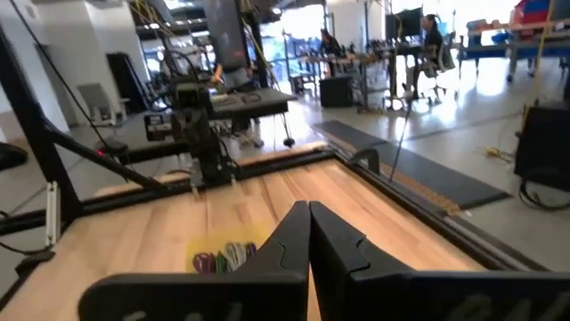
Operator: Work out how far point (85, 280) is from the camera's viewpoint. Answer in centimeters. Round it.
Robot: 50
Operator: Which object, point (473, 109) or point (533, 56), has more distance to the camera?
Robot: point (533, 56)
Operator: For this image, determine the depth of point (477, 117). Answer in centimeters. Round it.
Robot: 394
